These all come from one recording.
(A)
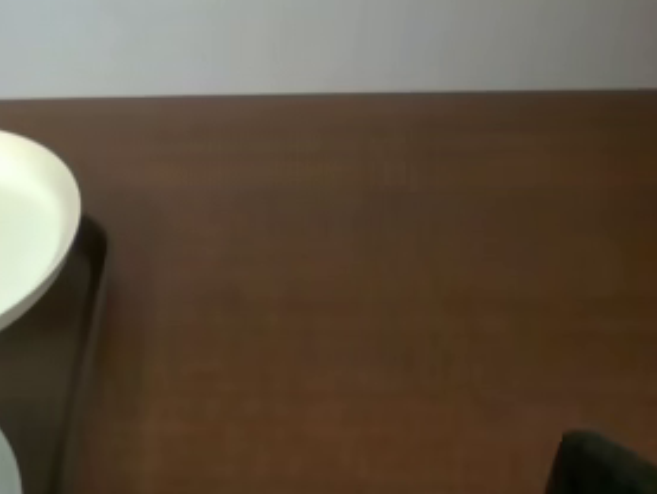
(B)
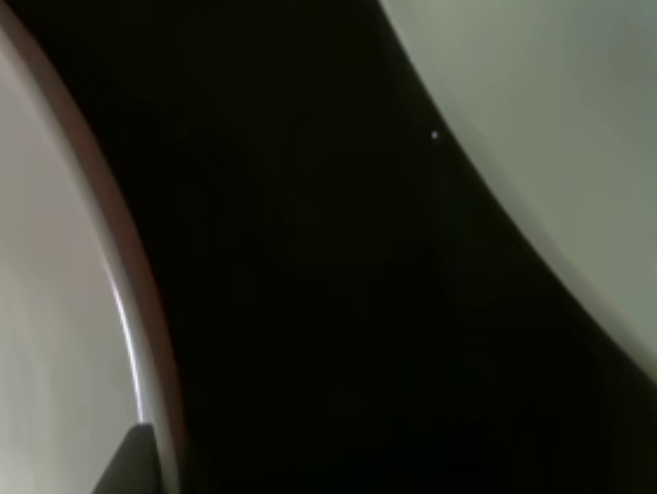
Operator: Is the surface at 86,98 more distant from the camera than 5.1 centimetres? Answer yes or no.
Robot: Yes
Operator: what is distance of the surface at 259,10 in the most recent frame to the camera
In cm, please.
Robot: 8.9 centimetres
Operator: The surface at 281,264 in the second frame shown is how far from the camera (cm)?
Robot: 9.5 centimetres
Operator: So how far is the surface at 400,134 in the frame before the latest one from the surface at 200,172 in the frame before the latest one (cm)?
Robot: 15.0 centimetres
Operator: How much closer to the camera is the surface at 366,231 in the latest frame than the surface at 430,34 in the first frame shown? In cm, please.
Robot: 51.6 centimetres
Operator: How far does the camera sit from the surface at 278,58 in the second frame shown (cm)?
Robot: 9.0 centimetres
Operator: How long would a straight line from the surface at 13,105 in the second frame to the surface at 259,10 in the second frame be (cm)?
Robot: 4.1 centimetres
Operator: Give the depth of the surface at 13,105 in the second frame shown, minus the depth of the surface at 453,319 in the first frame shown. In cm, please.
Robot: -29.4 centimetres
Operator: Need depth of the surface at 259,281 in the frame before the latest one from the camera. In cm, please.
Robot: 41.3 centimetres
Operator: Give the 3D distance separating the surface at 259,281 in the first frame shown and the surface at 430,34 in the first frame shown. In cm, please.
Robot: 28.9 centimetres
